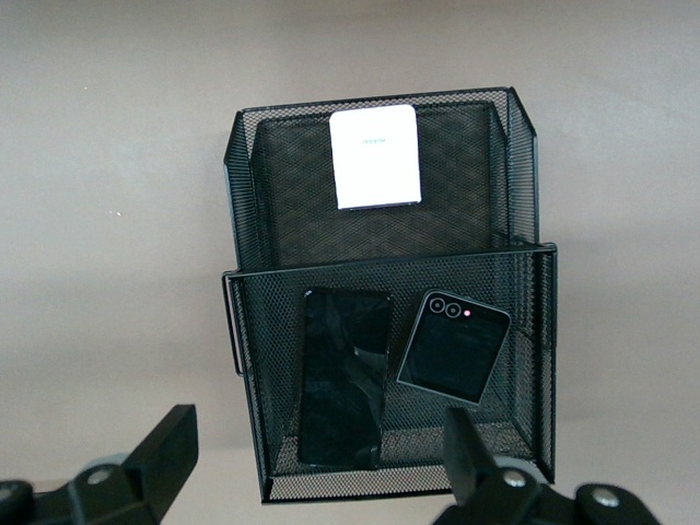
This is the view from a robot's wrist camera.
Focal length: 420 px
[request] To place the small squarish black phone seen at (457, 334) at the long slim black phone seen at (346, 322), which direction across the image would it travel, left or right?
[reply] left
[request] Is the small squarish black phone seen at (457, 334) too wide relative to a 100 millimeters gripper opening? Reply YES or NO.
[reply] NO
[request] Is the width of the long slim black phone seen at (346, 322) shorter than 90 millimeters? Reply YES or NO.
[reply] YES
